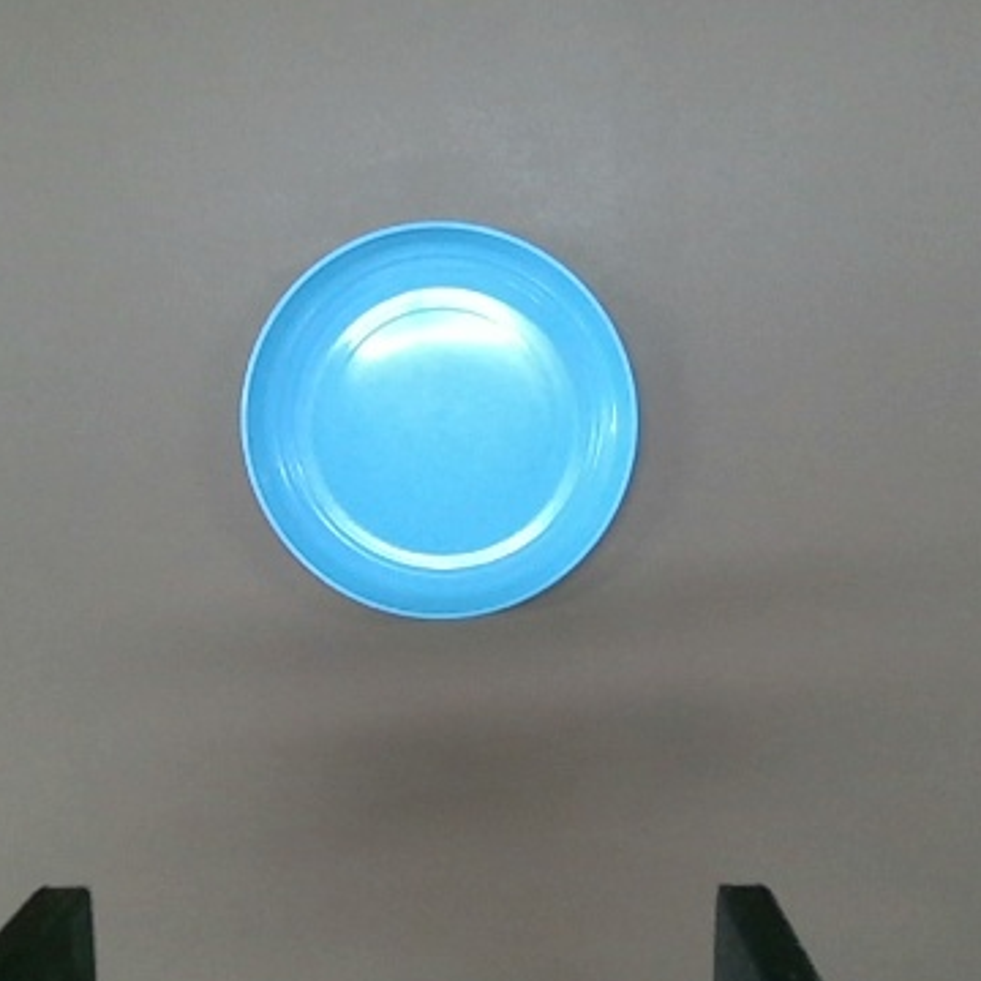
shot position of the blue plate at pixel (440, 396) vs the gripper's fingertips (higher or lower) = higher
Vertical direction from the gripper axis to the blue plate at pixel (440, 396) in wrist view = up
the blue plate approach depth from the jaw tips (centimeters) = 38.6
